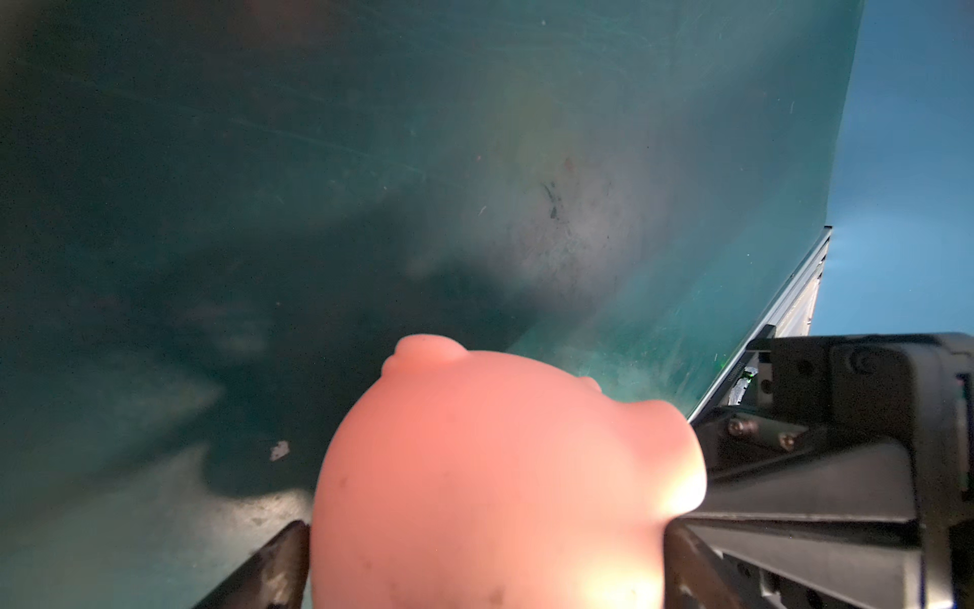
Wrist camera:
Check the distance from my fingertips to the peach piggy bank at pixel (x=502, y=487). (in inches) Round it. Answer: 1
